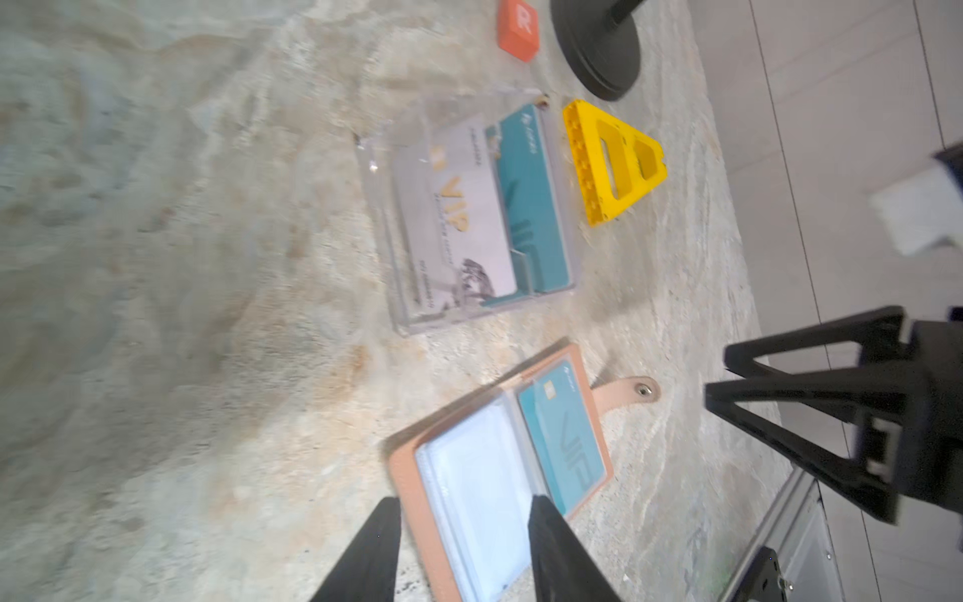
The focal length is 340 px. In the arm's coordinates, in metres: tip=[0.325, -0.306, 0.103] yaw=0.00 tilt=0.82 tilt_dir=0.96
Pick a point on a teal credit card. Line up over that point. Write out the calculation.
Teal credit card: at (553, 404)
Spot straight below the gripper: (365, 454)
Gap right in the image: about 0.131 m
Gap up in the image: about 0.019 m
Image right, in the arm's axes = (cos(yaw), sin(yaw)) = (cos(0.00), sin(0.00)) = (1.000, 0.000)
Image up, in the arm's axes = (-sin(yaw), cos(yaw)) = (0.000, 1.000)
Move = gap right * image right + gap up * image up = 0.131 * (1.000, 0.000) + 0.019 * (0.000, 1.000) = (0.131, 0.019) m
Goal = tip + move = (0.325, -0.306) + (0.131, 0.019) = (0.456, -0.287) m
Length of the move = sqrt(0.131^2 + 0.019^2) = 0.132 m
Lined up before the move (within 0.02 m)? 0.132 >= 0.02, so no
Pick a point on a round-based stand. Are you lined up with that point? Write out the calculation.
Round-based stand: at (597, 34)
Spot straight below the gripper: (365, 454)
Gap right in the image: about 0.192 m
Gap up in the image: about 0.333 m
Image right, in the arm's axes = (cos(yaw), sin(yaw)) = (cos(0.00), sin(0.00)) = (1.000, 0.000)
Image up, in the arm's axes = (-sin(yaw), cos(yaw)) = (0.000, 1.000)
Move = gap right * image right + gap up * image up = 0.192 * (1.000, 0.000) + 0.333 * (0.000, 1.000) = (0.192, 0.333) m
Goal = tip + move = (0.325, -0.306) + (0.192, 0.333) = (0.517, 0.027) m
Length of the move = sqrt(0.192^2 + 0.333^2) = 0.384 m
Lined up (within 0.02 m)? 0.384 >= 0.02, so no
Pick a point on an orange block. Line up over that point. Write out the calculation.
Orange block: at (526, 28)
Spot straight below the gripper: (365, 454)
Gap right in the image: about 0.105 m
Gap up in the image: about 0.287 m
Image right, in the arm's axes = (cos(yaw), sin(yaw)) = (cos(0.00), sin(0.00)) = (1.000, 0.000)
Image up, in the arm's axes = (-sin(yaw), cos(yaw)) = (0.000, 1.000)
Move = gap right * image right + gap up * image up = 0.105 * (1.000, 0.000) + 0.287 * (0.000, 1.000) = (0.105, 0.287) m
Goal = tip + move = (0.325, -0.306) + (0.105, 0.287) = (0.430, -0.019) m
Length of the move = sqrt(0.105^2 + 0.287^2) = 0.306 m
Lined up before the move (within 0.02 m)? 0.306 >= 0.02, so no
